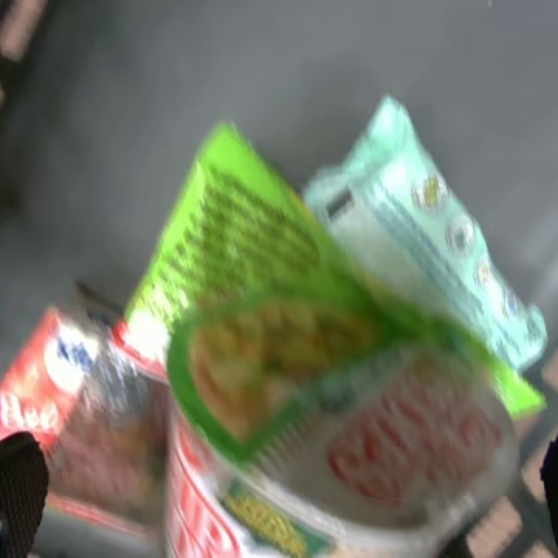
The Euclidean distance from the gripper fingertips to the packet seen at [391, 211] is 99 millimetres.
